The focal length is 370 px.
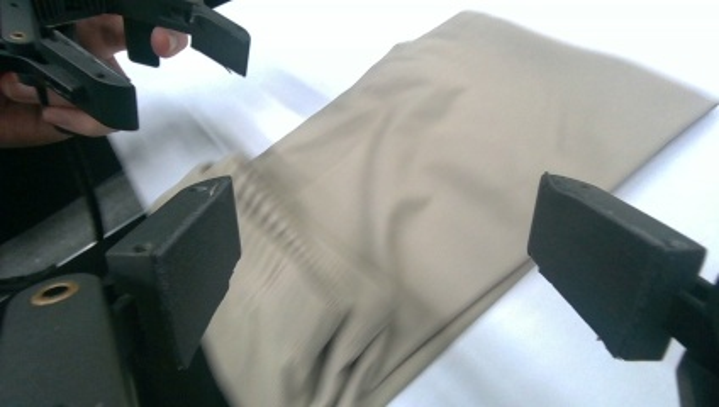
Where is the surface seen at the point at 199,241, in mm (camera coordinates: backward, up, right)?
(-77, -8, -34)

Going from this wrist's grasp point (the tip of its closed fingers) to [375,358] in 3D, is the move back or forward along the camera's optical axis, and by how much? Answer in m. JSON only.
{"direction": "forward", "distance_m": 0.041}

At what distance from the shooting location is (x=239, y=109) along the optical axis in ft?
0.99

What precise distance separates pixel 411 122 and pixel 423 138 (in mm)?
18

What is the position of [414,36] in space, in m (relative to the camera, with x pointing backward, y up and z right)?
(-0.322, 0.146, 0.049)

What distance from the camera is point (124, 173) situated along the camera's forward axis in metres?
0.28

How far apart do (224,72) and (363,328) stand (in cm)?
29.2

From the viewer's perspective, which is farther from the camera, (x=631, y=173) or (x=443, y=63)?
(x=443, y=63)

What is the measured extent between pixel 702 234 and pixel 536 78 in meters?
0.14

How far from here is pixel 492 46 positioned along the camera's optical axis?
283mm

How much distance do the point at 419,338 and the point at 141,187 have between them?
22.2 centimetres

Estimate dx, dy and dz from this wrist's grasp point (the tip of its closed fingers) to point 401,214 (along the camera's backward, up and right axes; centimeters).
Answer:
(-8.7, 0.0, 1.4)

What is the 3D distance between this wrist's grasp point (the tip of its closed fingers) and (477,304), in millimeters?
74

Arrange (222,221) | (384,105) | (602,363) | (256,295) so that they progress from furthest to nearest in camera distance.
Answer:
(384,105), (256,295), (602,363), (222,221)

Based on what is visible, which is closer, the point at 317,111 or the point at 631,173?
the point at 631,173

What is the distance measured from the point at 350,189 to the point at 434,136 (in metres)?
0.06

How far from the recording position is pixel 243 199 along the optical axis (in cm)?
22.9

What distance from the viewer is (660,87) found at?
22.3 centimetres

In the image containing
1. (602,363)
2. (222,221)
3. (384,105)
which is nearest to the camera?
(222,221)

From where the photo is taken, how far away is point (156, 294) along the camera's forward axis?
6.5 centimetres

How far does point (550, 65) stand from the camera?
25.5cm

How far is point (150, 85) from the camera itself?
361 mm

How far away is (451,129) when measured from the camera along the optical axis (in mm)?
232

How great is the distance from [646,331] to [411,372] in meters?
0.10

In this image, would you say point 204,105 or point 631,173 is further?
point 204,105

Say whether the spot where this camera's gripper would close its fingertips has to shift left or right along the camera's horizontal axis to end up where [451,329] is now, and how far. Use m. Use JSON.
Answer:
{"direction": "right", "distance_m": 0.030}

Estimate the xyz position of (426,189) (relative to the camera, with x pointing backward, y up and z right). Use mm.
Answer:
(-206, 8, 38)
